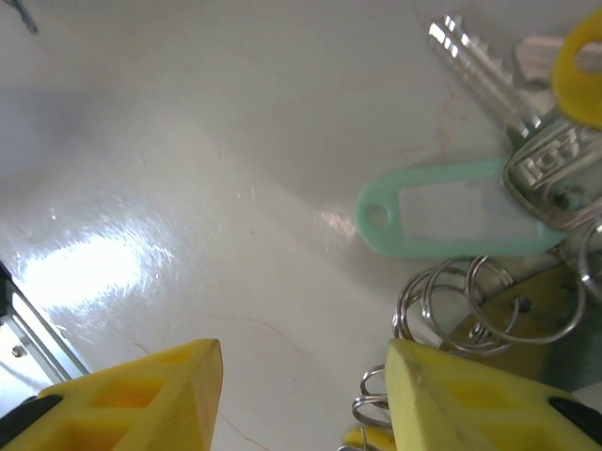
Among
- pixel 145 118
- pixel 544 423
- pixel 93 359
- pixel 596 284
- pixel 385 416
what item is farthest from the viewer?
pixel 93 359

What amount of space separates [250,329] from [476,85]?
0.111 metres

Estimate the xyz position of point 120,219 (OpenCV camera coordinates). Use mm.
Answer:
(-84, -3, 172)

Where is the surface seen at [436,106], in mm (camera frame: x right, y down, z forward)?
(32, -28, 86)

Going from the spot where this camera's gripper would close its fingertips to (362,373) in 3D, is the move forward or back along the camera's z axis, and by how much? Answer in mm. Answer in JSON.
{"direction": "forward", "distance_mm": 25}

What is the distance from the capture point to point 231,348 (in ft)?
0.502

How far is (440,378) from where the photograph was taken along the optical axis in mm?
71

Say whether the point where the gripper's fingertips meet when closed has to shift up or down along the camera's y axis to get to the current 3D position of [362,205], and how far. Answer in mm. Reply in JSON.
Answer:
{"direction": "up", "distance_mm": 39}

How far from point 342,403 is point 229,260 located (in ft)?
0.212

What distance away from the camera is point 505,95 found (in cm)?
7.8

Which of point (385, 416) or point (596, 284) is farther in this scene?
point (385, 416)

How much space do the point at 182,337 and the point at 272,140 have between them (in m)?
0.108

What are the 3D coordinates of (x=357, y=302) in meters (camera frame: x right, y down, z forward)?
(0.018, 0.023, 0.113)

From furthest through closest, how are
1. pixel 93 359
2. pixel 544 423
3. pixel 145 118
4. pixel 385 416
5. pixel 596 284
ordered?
pixel 93 359 > pixel 145 118 > pixel 385 416 > pixel 596 284 > pixel 544 423

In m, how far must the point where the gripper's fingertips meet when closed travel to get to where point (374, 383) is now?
0.037

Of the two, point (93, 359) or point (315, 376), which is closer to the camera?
point (315, 376)

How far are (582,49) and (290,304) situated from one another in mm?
102

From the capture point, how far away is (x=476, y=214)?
0.087 metres

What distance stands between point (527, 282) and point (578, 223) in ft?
0.055

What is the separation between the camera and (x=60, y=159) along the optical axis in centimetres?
18.8

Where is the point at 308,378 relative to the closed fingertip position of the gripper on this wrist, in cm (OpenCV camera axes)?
(0.2, 2.2, 3.9)

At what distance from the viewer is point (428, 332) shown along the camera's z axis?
102 mm

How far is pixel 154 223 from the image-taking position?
0.519 feet

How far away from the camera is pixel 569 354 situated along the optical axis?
0.084 meters

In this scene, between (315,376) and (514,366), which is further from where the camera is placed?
(315,376)

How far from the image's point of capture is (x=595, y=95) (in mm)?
67
